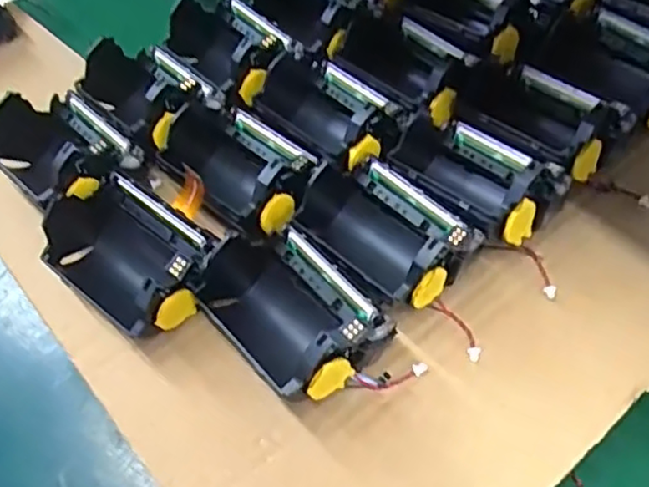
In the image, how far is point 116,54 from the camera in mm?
349

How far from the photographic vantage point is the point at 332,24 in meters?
0.352

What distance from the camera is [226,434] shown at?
0.261m

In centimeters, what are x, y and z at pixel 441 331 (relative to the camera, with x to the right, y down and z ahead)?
(5.1, 3.8, 29.0)

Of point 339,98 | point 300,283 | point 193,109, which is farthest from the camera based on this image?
point 339,98

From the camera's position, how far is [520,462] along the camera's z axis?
259mm

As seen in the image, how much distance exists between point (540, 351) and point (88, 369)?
19.3 cm

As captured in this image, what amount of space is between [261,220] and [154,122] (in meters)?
0.077

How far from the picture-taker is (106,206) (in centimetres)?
30.0

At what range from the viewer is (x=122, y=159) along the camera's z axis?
0.992 ft

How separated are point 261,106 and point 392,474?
0.186m

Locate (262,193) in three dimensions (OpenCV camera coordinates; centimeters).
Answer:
(-2.7, -2.2, 28.5)

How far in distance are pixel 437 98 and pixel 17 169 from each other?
21.6 centimetres

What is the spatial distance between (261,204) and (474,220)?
9.2 centimetres

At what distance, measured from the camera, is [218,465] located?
0.254 m

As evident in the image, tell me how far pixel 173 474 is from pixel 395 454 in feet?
0.287

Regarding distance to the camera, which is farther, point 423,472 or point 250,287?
point 250,287

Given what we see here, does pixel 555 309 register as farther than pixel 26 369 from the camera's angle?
No

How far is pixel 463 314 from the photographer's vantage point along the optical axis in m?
0.295

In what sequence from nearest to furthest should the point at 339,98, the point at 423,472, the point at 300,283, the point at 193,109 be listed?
the point at 423,472
the point at 300,283
the point at 193,109
the point at 339,98

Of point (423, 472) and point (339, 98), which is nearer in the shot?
point (423, 472)

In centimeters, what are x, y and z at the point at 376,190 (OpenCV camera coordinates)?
(2.4, -2.5, 30.9)

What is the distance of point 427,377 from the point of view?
0.907ft
